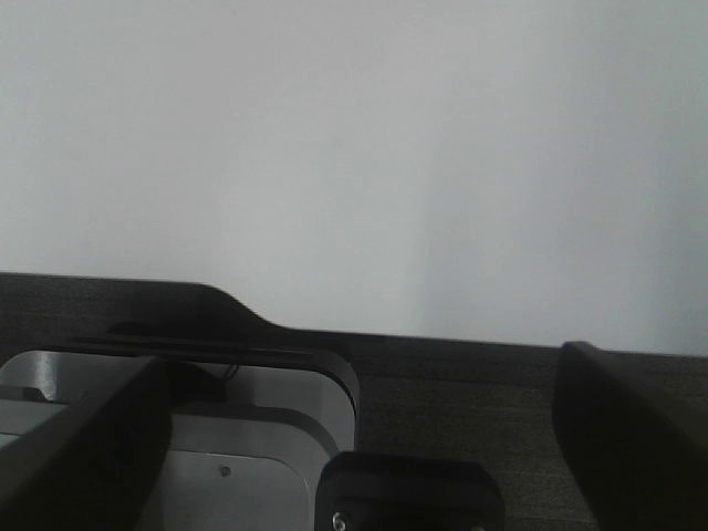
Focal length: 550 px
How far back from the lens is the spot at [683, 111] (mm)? 305 millimeters
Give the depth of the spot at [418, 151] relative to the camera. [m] 0.32 meters
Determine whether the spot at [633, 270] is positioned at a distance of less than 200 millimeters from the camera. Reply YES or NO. NO
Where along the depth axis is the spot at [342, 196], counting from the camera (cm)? 32 centimeters
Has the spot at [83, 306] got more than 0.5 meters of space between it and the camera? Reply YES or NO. YES
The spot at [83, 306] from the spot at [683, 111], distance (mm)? 1265 millimeters
